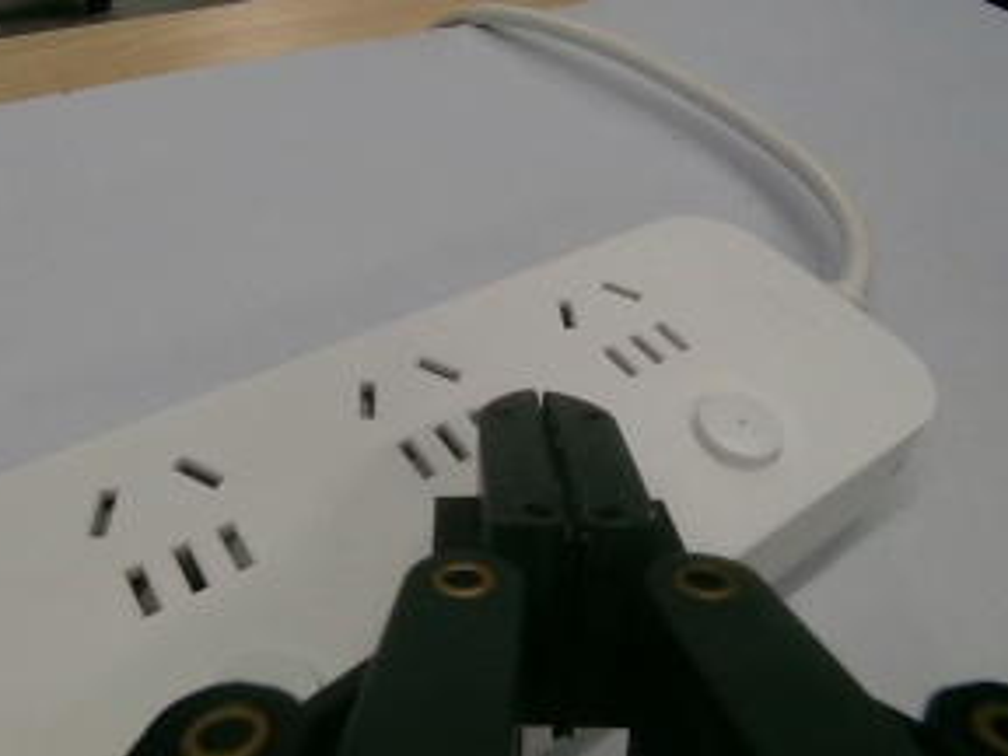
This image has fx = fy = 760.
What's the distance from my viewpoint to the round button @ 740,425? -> around 124 mm
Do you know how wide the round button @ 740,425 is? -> around 14 mm
